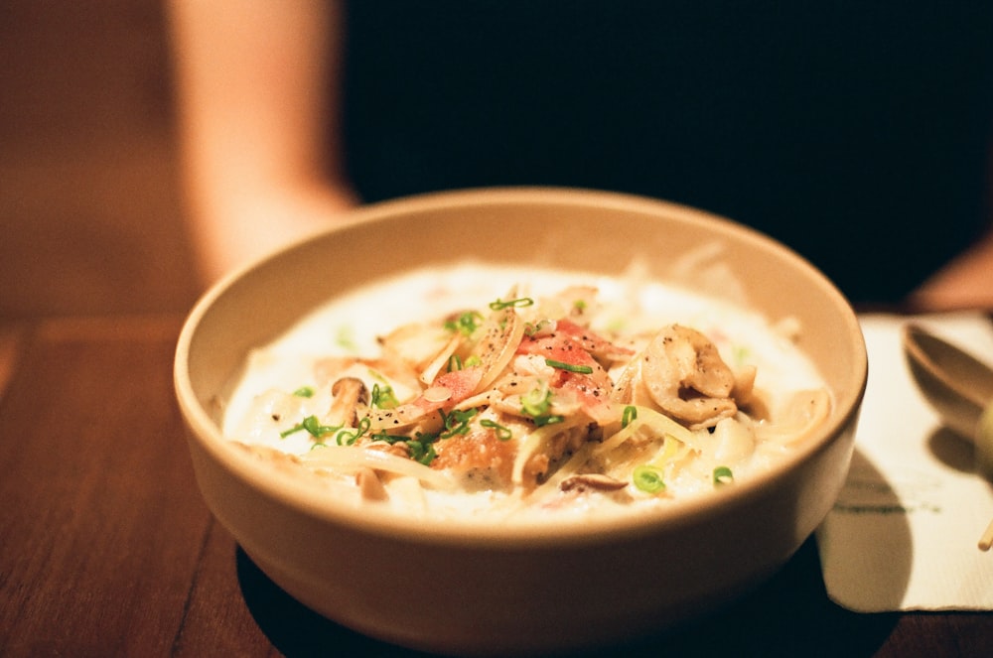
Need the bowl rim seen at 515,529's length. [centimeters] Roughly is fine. From one end to the other, the bowl rim seen at 515,529 is roughly 16 centimetres.
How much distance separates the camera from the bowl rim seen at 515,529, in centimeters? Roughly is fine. In camera coordinates, the bowl rim seen at 515,529 has a depth of 25 centimetres.
